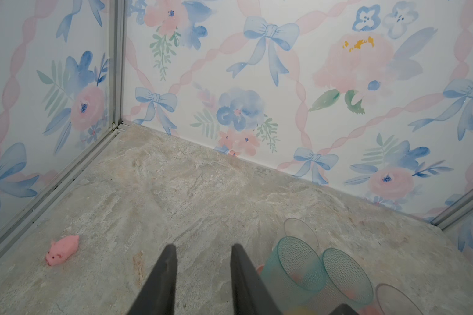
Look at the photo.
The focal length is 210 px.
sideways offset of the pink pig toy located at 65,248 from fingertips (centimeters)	22.9 to the left
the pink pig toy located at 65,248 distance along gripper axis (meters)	0.167
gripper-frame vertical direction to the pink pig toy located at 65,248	down
